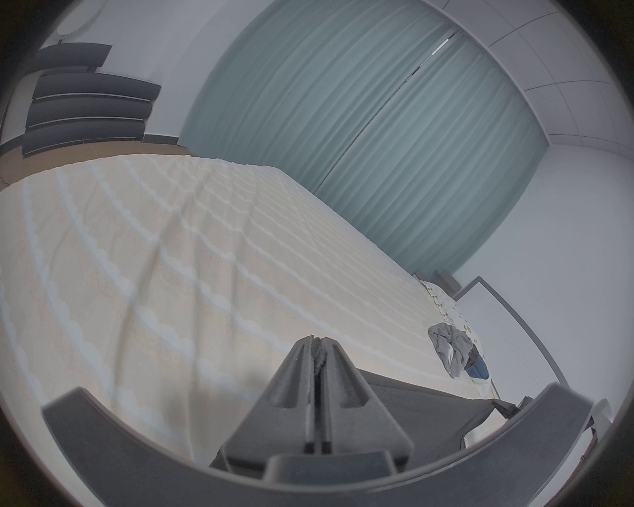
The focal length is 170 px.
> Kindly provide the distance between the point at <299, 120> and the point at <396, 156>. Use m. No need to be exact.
0.85 meters.
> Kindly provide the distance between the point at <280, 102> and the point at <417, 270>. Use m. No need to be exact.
2.07 meters.
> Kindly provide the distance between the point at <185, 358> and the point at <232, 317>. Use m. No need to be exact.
0.08 meters.
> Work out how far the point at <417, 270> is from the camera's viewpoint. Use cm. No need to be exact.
166 centimeters.
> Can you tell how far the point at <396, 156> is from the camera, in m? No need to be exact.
1.21 meters.
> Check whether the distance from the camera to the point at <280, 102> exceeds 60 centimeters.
Yes.
